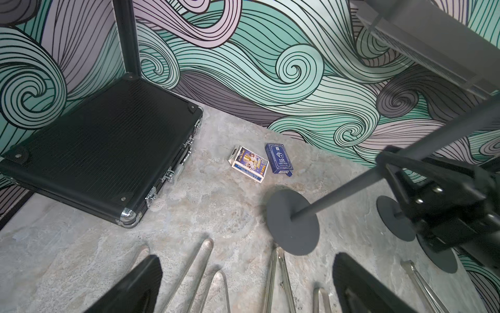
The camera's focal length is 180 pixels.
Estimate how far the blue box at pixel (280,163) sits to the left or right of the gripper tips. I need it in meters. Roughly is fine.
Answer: right by 0.10 m
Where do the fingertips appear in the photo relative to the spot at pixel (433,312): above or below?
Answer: above
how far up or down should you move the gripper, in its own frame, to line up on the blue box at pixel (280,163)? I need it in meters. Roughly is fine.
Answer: down by 0.15 m
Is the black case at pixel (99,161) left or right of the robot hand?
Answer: left
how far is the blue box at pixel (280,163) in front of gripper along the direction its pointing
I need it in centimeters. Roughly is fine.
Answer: 39 cm
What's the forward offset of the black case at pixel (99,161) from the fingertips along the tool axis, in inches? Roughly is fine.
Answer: 9 in
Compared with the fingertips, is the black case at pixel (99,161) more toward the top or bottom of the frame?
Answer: top
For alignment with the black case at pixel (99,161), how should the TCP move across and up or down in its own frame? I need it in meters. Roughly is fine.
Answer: left by 0.26 m, down by 0.06 m
